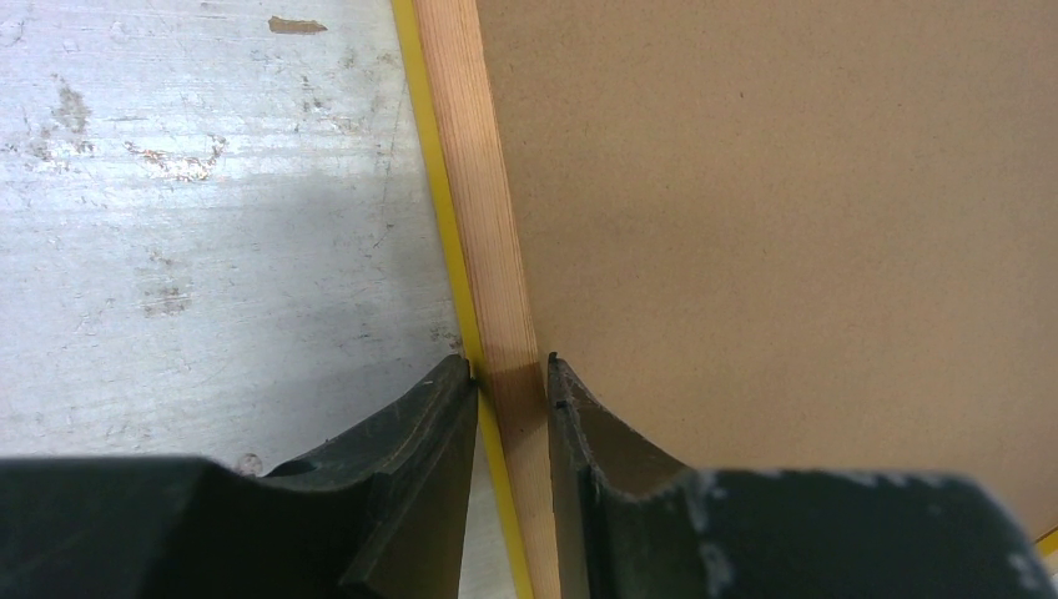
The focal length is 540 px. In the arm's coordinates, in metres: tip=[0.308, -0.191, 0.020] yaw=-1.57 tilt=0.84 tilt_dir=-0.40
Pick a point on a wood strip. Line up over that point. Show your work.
Wood strip: pixel (449, 30)
Spot straight below the gripper: (505, 366)
Error right in the image: about -0.016 m
Error up in the image: about 0.085 m
Image right, in the arm's axes = (cos(yaw), sin(yaw)) = (cos(-1.57), sin(-1.57)) = (0.001, -1.000)
Image up, in the arm's axes = (-sin(yaw), cos(yaw)) = (1.000, 0.001)
Move = error right * image right + error up * image up = -0.016 * (0.001, -1.000) + 0.085 * (1.000, 0.001) = (0.085, 0.016) m
New position = tip + move = (0.308, -0.191) + (0.085, 0.016) = (0.393, -0.175) m
Length of the move = sqrt(0.085^2 + 0.016^2) = 0.086 m
Lined up before moving (within 0.02 m)? 0.086 >= 0.02, so no
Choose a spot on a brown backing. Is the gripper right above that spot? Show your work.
Brown backing: pixel (784, 156)
Spot straight below the gripper: (505, 366)
Error right in the image: about 0.101 m
Error up in the image: about 0.063 m
Image right, in the arm's axes = (cos(yaw), sin(yaw)) = (cos(-1.57), sin(-1.57)) = (0.001, -1.000)
Image up, in the arm's axes = (-sin(yaw), cos(yaw)) = (1.000, 0.001)
Move = error right * image right + error up * image up = 0.101 * (0.001, -1.000) + 0.063 * (1.000, 0.001) = (0.063, -0.101) m
New position = tip + move = (0.308, -0.191) + (0.063, -0.101) = (0.371, -0.292) m
Length of the move = sqrt(0.063^2 + (-0.101)^2) = 0.119 m
Lined up (within 0.02 m)? 0.119 >= 0.02, so no
